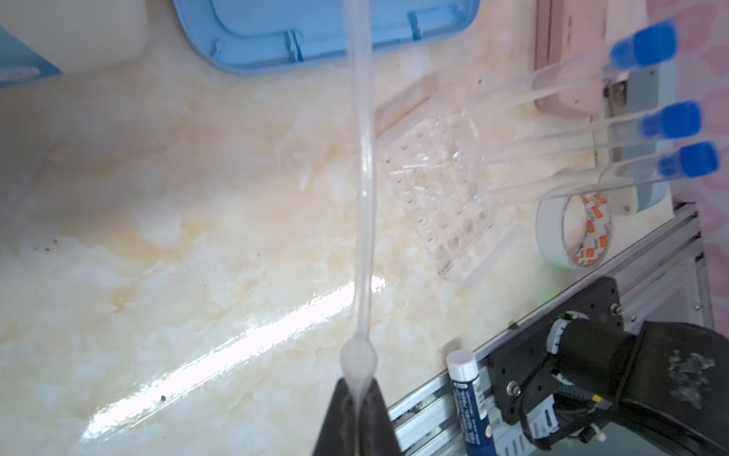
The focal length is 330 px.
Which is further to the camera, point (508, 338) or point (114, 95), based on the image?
point (508, 338)

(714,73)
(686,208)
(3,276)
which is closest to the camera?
(3,276)

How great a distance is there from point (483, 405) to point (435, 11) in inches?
12.63

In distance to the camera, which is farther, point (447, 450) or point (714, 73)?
point (714, 73)

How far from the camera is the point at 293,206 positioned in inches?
9.55

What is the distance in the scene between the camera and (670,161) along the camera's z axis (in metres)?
0.17

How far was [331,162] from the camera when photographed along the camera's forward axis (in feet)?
0.83

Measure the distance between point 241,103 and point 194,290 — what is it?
0.12 metres

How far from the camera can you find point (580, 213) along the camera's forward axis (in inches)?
15.06

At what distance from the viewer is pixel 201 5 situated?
20.1cm

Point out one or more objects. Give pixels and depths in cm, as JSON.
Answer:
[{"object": "tape roll", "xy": [555, 228], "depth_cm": 33.5}, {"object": "blue-and-white stick", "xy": [471, 416], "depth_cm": 29.9}]

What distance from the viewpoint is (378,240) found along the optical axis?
27.5 centimetres

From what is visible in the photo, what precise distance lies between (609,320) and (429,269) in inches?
10.07

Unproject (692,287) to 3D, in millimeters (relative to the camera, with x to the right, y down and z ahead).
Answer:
(461, 76, 489)

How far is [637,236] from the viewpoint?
0.43 m

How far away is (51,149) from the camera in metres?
0.18

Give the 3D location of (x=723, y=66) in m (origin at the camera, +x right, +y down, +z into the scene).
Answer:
(0.449, -0.191, 0.419)
